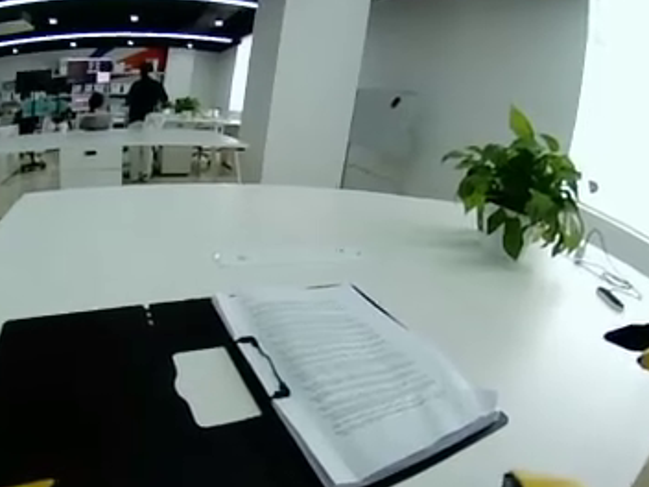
which nearer the green potted plant at (530,189) or point (511,19): The green potted plant at (530,189).
proximity winner point (489,39) vs point (467,233): Point (467,233).
point (327,52) depth (from camera): 2.84 m.
point (544,270) ↔ the green potted plant at (530,189) distance: 0.24 m.
distance camera to point (257,131): 2.98 m.
extra camera distance point (544,270) compared to point (165,279): 0.43 m.
point (165,279)–point (257,131) distance: 2.66 m.
